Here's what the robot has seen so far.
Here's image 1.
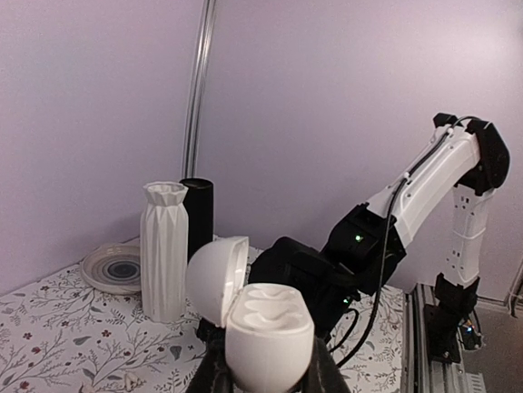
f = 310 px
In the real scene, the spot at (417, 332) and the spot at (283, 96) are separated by 25.9 inches, point to point.
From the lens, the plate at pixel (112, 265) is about 24.6 inches away.
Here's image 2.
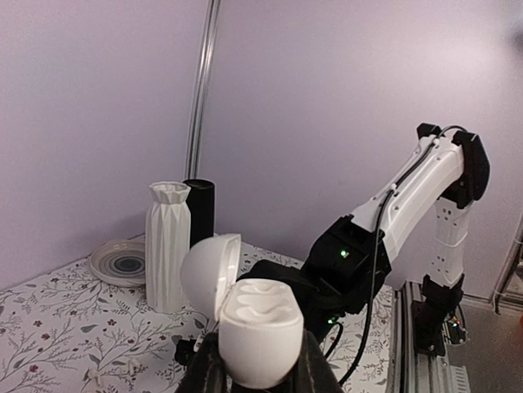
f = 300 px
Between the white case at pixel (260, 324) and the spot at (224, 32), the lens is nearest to the white case at pixel (260, 324).
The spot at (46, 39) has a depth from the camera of 16.1 inches.
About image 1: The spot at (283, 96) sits 31.4 inches from the camera.
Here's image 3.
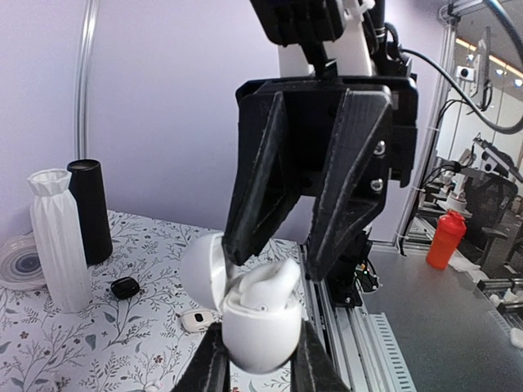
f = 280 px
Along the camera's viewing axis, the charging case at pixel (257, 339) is 2.6 inches out.
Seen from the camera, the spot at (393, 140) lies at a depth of 5.2 inches.
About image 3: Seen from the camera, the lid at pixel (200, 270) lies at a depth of 3.0 inches.
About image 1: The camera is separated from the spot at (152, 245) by 18.1 inches.
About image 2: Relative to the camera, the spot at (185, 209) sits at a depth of 19.3 inches.
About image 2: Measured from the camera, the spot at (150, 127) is 29.8 inches away.
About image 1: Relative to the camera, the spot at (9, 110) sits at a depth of 16.0 inches.
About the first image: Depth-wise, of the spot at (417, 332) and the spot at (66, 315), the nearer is the spot at (66, 315).
